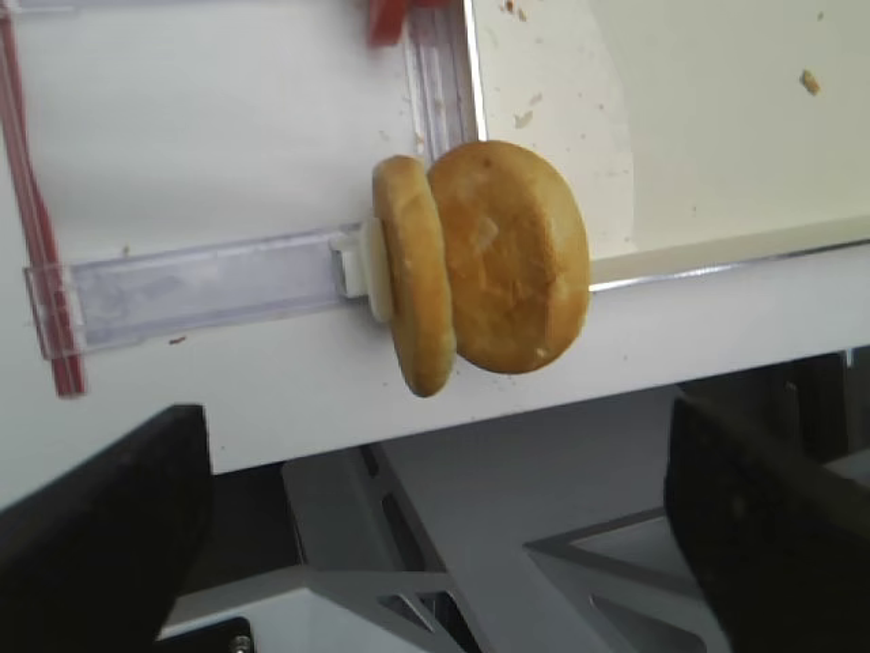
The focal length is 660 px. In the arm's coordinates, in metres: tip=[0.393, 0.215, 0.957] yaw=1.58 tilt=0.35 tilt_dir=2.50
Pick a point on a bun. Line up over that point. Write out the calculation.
Bun: pixel (511, 221)
Spot straight below the gripper: (344, 318)
Error right in the picture ≈ 0.053 m
Error up in the picture ≈ 0.044 m
Picture right, in the arm's axes = (cos(yaw), sin(yaw)) = (cos(1.58), sin(1.58)) = (-0.009, 1.000)
Picture up, in the arm's axes = (-sin(yaw), cos(yaw)) = (-1.000, -0.009)
Move = error right · picture right + error up · picture up = 0.053 · (-0.009, 1.000) + 0.044 · (-1.000, -0.009) = (-0.044, 0.053) m
Target = tip + move = (0.393, 0.215) + (-0.044, 0.053) = (0.349, 0.268) m
Distance to move = √((-0.044)² + 0.053²) = 0.069 m
Lined up to begin with (within 0.02 m)? 0.069 ≥ 0.02, so no
